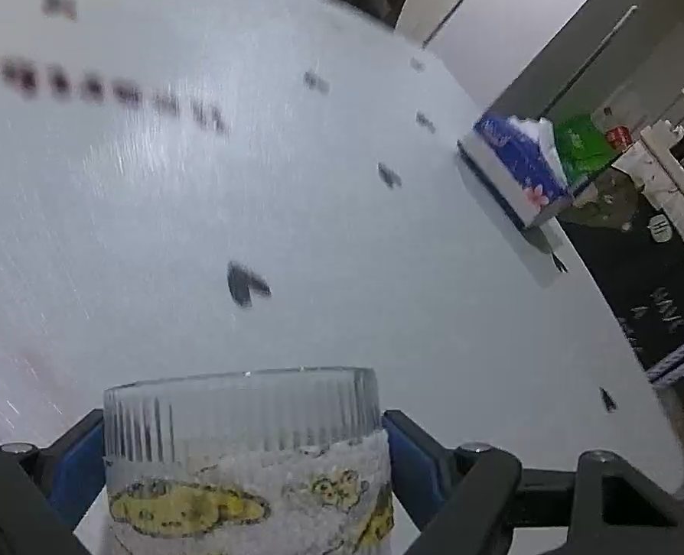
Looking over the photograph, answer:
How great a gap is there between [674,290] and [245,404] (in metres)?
1.680

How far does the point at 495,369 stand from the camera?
37.7 cm

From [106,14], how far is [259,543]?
387 mm

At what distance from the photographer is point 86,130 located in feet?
0.894

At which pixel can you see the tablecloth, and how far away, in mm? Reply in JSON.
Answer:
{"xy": [171, 157], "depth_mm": 301}

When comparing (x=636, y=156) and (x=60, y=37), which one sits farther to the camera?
(x=636, y=156)

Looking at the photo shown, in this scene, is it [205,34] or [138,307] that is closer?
[138,307]

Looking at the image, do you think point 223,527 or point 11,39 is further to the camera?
point 11,39

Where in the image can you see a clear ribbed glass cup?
[249,462]

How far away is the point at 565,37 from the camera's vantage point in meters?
1.695

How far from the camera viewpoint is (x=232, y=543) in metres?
0.099

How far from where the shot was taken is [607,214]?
1.655 meters

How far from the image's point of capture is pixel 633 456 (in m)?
0.448

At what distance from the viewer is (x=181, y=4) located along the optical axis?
43.8 centimetres

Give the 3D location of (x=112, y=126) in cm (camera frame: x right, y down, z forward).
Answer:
(-12.3, -8.4, 28.7)

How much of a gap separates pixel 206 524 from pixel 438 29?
7.333 ft

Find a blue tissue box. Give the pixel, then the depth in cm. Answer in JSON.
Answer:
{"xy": [515, 170], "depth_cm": 56.0}

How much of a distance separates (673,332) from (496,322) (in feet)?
4.380

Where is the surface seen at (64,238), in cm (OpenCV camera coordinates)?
(-11.7, -1.7, 22.4)

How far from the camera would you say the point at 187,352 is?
0.754 ft
